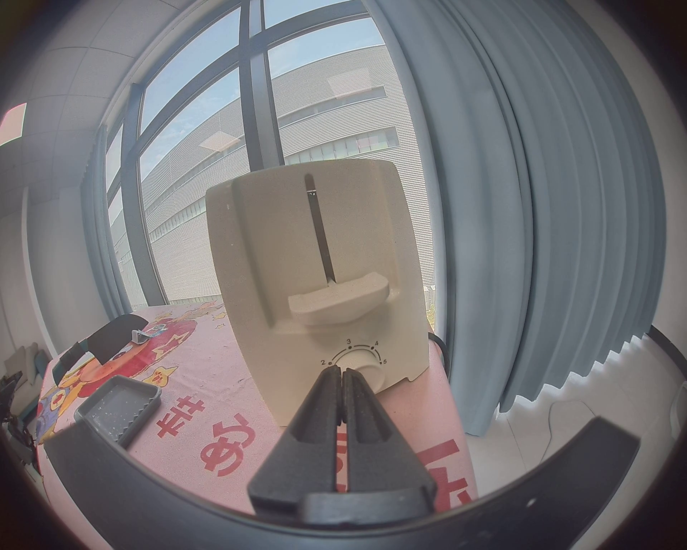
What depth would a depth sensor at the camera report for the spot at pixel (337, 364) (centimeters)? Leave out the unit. 9.2
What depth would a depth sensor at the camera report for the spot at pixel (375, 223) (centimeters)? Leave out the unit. 9.5
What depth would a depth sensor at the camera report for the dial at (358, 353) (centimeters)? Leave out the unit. 9.4
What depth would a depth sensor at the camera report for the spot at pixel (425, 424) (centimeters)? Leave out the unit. 8.5
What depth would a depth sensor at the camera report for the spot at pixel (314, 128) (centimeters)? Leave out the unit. 52.9
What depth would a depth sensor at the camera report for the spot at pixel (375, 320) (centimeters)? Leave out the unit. 9.8
